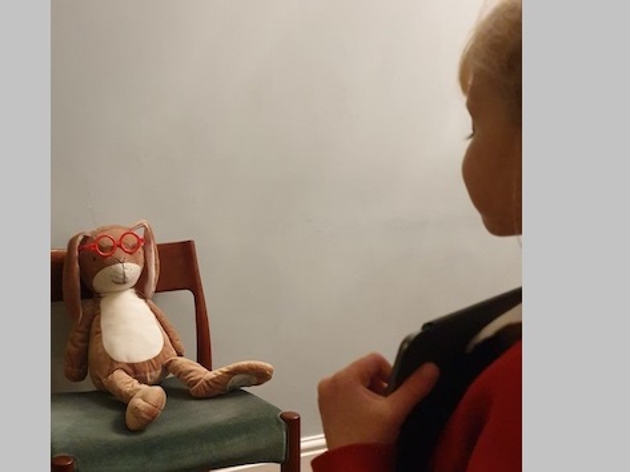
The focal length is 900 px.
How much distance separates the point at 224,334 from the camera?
3.94 feet

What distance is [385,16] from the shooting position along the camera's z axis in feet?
3.38

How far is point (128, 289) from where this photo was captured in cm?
134

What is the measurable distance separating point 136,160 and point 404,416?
491 mm

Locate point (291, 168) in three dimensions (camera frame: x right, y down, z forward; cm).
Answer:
(-3, -8, 111)

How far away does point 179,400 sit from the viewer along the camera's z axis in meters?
1.32

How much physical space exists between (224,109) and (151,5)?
0.16m

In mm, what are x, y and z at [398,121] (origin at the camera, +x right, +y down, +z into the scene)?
(97, -132, 1041)

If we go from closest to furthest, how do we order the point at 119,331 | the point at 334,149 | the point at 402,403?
the point at 402,403
the point at 334,149
the point at 119,331

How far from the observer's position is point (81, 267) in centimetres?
128

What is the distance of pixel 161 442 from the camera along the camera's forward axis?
1.27m

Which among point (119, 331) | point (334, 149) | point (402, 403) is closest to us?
point (402, 403)

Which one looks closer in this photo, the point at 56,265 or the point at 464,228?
the point at 464,228

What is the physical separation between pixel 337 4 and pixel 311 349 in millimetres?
406

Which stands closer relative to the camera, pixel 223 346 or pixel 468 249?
pixel 468 249

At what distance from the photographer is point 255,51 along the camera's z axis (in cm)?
112

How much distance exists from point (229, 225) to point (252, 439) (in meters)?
0.34

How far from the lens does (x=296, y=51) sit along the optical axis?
1095 millimetres

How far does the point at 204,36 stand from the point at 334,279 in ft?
1.14

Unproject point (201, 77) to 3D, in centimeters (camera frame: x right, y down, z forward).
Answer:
(-14, -20, 114)

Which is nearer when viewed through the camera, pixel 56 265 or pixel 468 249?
pixel 468 249

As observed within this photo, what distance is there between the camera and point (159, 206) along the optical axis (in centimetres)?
116

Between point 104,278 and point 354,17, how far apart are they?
549mm
